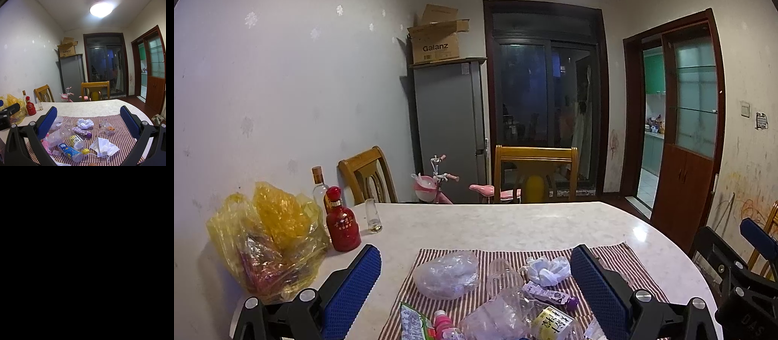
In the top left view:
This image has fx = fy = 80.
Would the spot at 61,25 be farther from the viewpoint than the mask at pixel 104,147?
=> yes
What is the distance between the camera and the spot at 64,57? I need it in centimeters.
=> 199.6 cm, roughly.
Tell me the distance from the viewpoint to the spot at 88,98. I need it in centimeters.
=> Depth: 113.4 cm.
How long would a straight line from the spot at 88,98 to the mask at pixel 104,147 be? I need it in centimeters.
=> Best guess: 87.7 cm.
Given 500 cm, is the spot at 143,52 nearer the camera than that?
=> yes
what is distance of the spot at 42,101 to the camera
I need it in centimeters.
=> About 114.9 cm from the camera.
